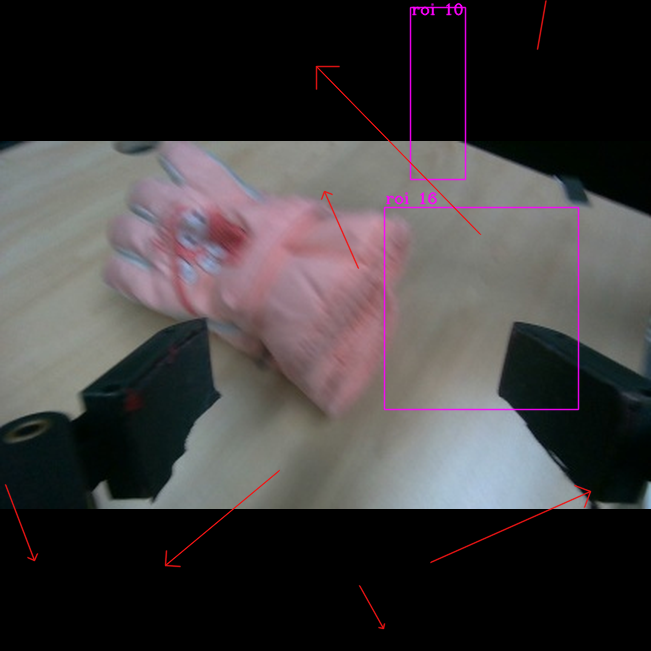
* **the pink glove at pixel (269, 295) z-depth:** 16 cm
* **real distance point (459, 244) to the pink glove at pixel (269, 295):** 22 cm
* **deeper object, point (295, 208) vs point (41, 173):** point (41, 173)
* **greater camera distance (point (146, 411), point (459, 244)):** point (459, 244)
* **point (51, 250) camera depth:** 28 cm
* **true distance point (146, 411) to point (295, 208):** 13 cm
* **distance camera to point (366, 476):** 20 cm
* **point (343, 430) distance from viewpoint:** 21 cm
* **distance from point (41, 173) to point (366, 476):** 41 cm
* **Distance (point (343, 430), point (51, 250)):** 28 cm
